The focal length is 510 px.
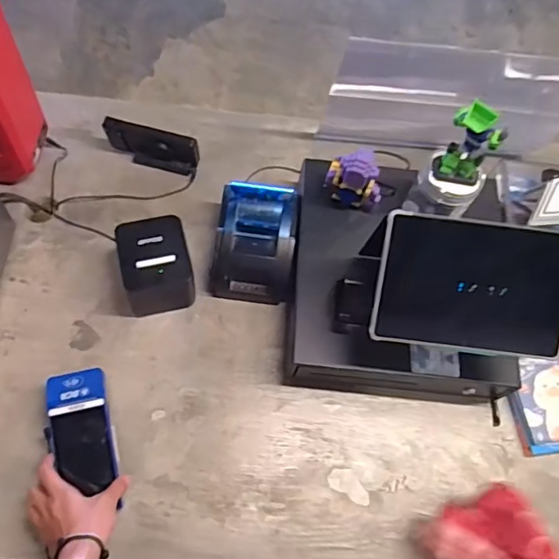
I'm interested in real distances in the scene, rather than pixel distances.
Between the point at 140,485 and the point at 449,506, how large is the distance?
1.421 feet

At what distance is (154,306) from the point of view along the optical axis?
0.788 m

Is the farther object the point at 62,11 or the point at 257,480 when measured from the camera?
the point at 62,11

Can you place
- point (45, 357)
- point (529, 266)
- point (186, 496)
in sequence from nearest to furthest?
point (529, 266), point (186, 496), point (45, 357)

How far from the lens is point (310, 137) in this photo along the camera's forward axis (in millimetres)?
1010

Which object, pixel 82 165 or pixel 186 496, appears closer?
pixel 186 496

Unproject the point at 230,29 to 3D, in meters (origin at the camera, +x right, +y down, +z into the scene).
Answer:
(-0.209, -1.047, 2.216)

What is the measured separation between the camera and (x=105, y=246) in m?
0.877

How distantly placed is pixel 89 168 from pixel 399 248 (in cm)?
61.2

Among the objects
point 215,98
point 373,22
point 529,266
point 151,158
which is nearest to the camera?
point 529,266

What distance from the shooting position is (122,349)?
2.659 ft

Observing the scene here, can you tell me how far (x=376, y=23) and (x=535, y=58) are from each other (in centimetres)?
178.1

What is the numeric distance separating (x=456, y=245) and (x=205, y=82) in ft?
5.540

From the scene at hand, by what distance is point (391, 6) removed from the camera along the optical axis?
97.95 inches

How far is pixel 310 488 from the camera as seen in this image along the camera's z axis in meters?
0.739

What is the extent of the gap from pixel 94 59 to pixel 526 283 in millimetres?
2003

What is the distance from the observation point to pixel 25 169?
860 mm

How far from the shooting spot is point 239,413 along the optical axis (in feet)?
2.552

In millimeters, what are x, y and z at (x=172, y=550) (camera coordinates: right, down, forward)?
(-148, 375, 683)

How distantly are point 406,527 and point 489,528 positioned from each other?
12.1cm

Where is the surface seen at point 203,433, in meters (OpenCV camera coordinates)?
(-0.116, 0.232, 0.755)

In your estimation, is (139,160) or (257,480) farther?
(139,160)

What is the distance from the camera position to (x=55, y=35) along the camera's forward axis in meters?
2.044
